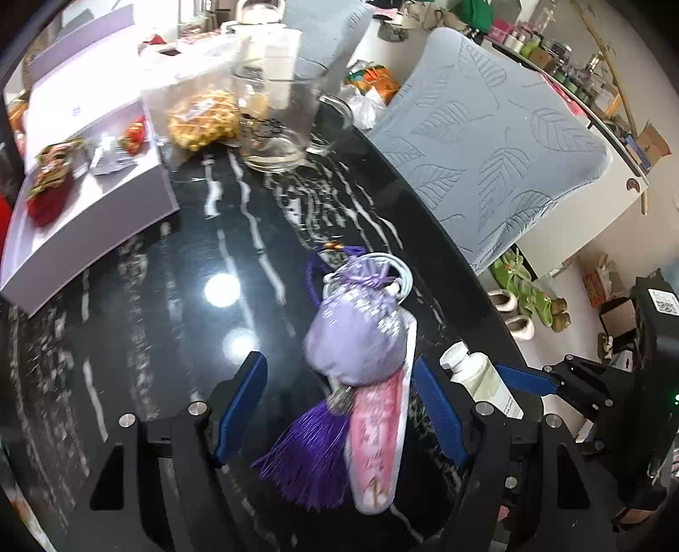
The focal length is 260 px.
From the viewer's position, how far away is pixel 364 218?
24.2cm

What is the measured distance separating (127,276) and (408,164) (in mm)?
511

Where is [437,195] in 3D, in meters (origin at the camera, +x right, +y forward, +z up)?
(0.190, 0.451, 0.176)

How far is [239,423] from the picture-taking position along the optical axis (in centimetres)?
8.0

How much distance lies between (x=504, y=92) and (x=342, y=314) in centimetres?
51.2

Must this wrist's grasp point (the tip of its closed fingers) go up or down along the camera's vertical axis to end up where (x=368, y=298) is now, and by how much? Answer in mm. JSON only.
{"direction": "up", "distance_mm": 29}

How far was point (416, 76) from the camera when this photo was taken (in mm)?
407

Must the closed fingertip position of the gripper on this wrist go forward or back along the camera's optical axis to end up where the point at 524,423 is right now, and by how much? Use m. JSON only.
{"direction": "back", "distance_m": 0.067}

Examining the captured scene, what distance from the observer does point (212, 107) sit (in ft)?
0.72

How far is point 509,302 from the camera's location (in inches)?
42.00

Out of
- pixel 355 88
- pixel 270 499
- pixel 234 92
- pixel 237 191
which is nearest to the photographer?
pixel 270 499

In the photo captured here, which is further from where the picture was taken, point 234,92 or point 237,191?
point 237,191

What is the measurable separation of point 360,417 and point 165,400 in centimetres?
13.7

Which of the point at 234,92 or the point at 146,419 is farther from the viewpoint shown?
the point at 234,92

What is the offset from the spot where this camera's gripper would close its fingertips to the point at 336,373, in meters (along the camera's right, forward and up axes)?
(-0.001, 0.013, -0.014)

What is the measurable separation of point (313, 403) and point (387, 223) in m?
0.17

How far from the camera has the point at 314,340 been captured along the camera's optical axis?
14.4 centimetres

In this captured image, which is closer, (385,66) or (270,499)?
(270,499)

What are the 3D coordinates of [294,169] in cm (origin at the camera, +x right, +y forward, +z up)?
(-4.7, 25.7, 12.7)

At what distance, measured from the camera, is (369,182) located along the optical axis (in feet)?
0.88

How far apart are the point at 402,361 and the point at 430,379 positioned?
71 mm

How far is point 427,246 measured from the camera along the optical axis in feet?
0.80

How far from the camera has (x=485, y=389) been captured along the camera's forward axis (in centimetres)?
15.0

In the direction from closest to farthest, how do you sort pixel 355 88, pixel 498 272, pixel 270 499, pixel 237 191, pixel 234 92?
pixel 270 499 → pixel 234 92 → pixel 237 191 → pixel 498 272 → pixel 355 88

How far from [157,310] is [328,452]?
162 mm

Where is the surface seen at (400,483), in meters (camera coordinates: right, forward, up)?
(0.045, 0.145, -0.141)

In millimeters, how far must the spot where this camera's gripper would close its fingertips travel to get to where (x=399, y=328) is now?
44
